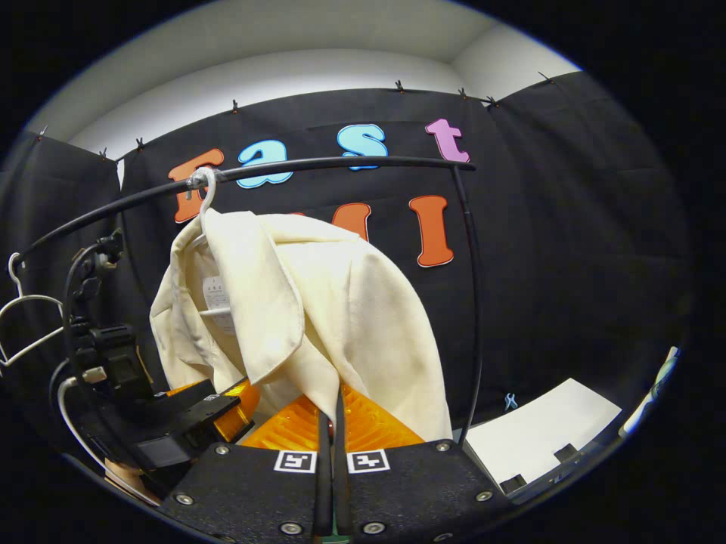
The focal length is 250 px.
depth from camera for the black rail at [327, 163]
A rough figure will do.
The camera is 29 centimeters from the black rail at [327, 163].
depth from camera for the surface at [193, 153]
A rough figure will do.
The camera is 78 centimeters from the surface at [193, 153].
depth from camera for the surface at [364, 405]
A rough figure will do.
The camera is 11 centimeters from the surface at [364, 405].
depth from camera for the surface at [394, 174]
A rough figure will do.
The camera is 86 centimeters from the surface at [394, 174].
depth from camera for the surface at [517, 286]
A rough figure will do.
The camera is 99 centimeters from the surface at [517, 286].
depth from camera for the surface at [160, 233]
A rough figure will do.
The camera is 78 centimeters from the surface at [160, 233].
